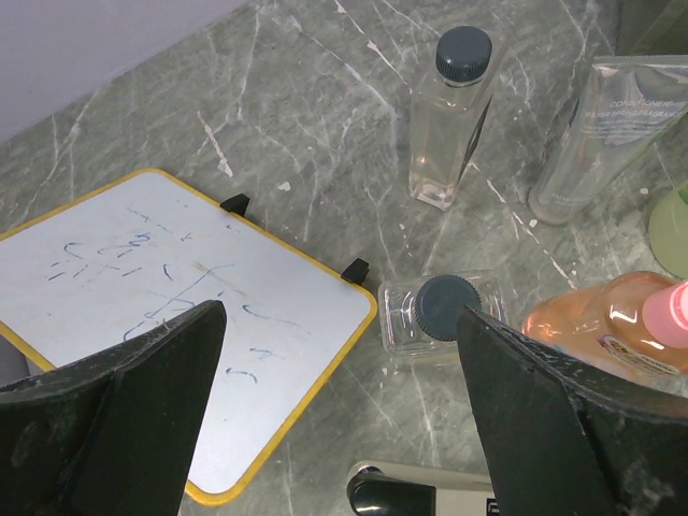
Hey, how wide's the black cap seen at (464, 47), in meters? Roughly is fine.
0.03
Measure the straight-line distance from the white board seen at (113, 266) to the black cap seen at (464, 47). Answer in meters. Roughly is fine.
0.32
